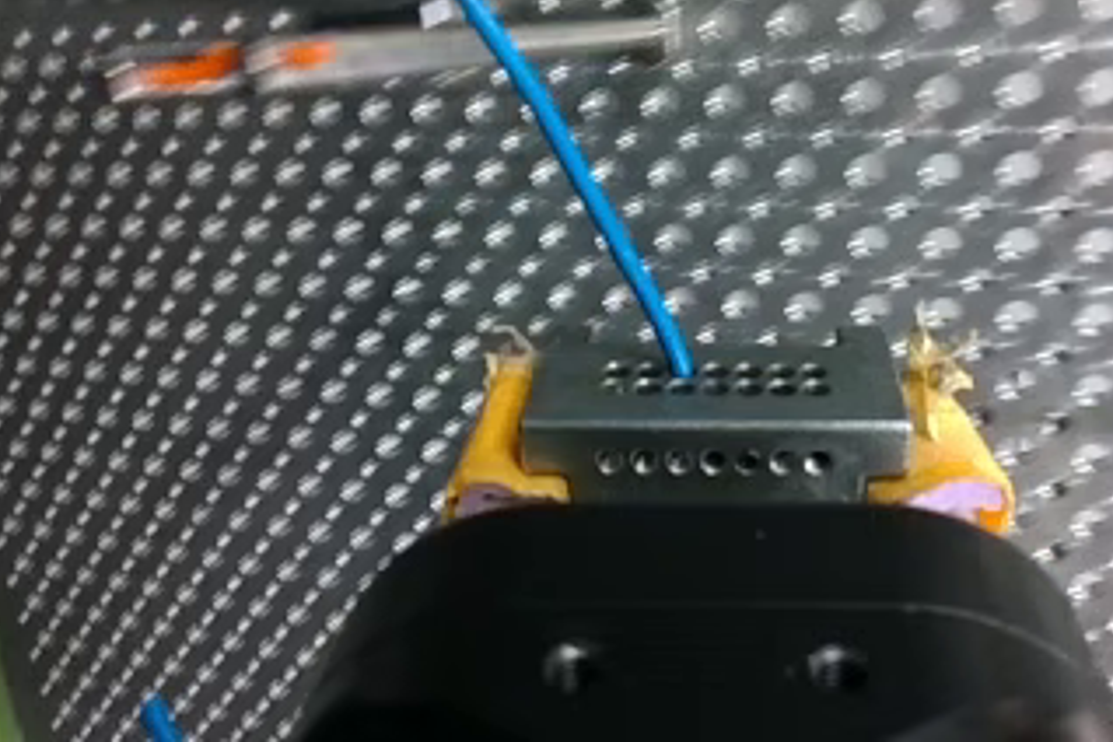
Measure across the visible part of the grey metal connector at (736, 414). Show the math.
Physical size ≈ 4.3 cm
Opposite edges: (523, 414), (904, 414)
Apparent size = 904 - 523 = 381 px
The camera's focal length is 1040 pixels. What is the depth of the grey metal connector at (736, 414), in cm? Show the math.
Distance from the camera = focal length × physical size / apparent size = 1040 × 4.3 / 381 = 11.7 cm
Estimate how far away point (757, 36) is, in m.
0.288
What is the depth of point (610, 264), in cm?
32.7
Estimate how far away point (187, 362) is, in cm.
40.8
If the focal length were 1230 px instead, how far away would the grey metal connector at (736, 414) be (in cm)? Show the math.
Distance from the camera = focal length × physical size / apparent size = 1230 × 4.3 / 381 = 13.9 cm
